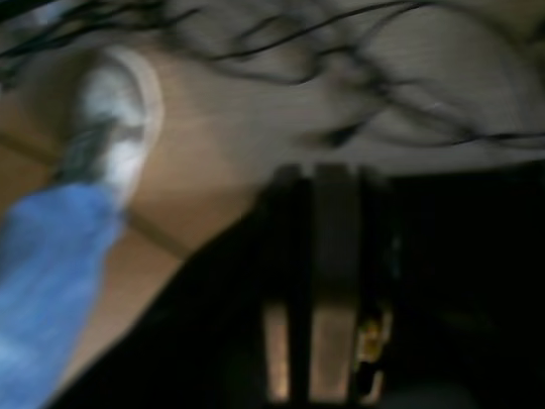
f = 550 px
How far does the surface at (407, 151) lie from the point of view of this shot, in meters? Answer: ~0.757 meters
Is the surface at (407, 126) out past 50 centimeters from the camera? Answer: Yes
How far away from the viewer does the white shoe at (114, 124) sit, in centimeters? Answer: ~78.9 centimeters
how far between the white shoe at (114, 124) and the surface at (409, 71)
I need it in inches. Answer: ~16.0 inches
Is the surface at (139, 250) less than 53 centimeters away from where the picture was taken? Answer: No
